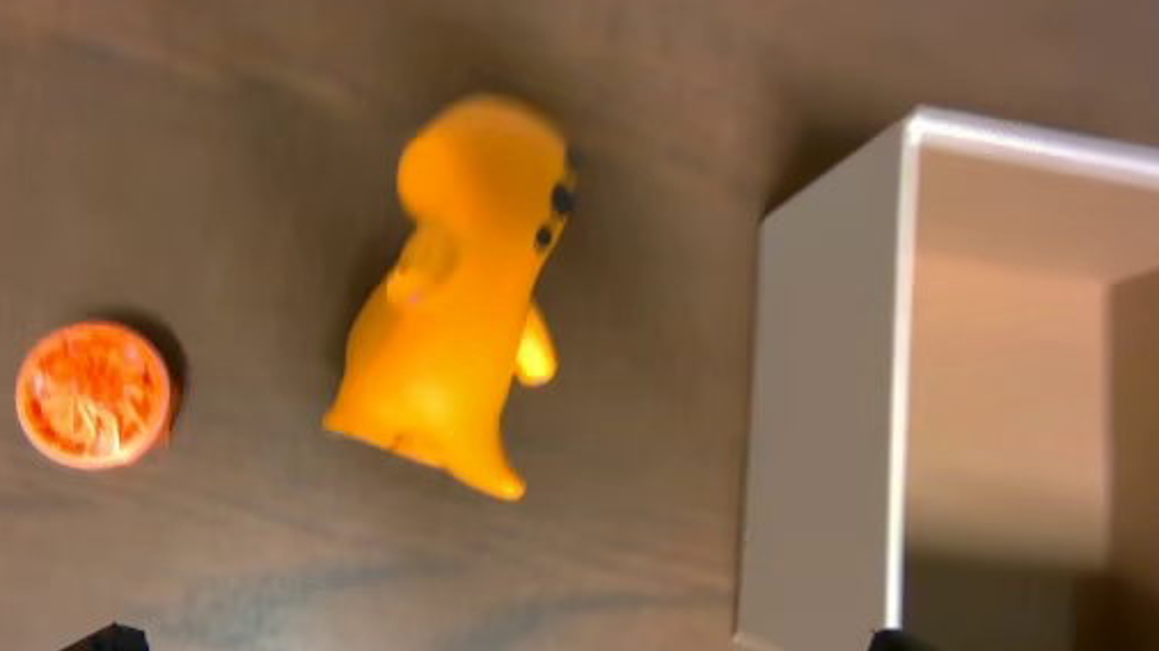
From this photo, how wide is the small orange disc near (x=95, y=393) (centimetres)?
approx. 5.3 centimetres
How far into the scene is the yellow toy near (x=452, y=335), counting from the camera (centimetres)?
approx. 24.6 centimetres
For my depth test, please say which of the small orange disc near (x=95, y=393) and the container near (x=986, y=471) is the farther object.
the container
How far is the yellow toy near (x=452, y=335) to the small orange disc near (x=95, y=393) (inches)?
approx. 5.2 inches
